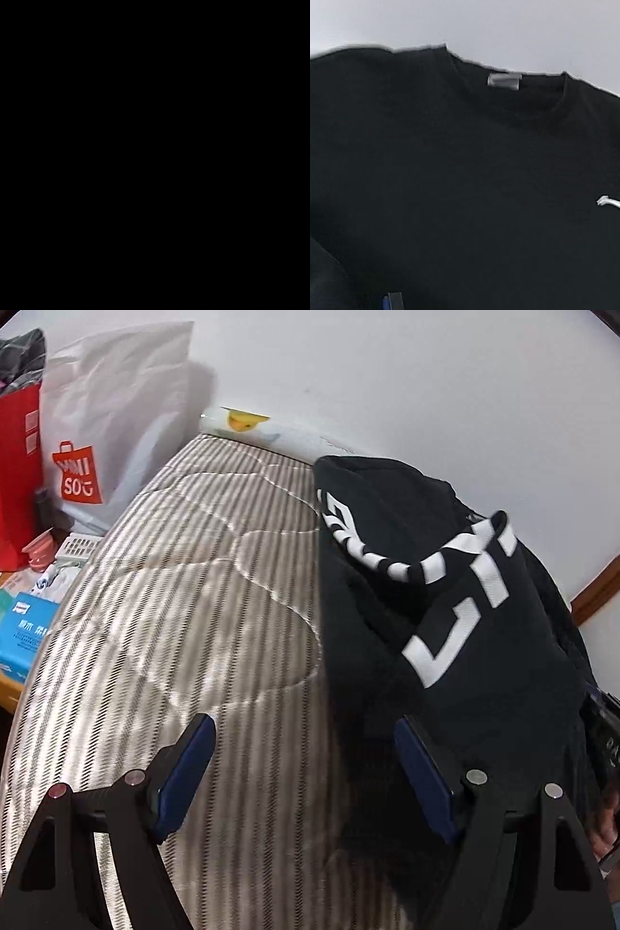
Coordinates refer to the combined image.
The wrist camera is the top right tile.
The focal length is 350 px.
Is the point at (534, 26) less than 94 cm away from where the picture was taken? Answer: yes
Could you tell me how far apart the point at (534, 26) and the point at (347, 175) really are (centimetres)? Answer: I get 29.5 cm.
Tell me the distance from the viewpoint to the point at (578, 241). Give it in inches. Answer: 11.3 in from the camera.
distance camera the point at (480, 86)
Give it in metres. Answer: The camera is 0.427 m from the point at (480, 86).
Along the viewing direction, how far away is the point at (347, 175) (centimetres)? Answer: The depth is 28.7 cm.
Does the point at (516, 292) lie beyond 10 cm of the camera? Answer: yes
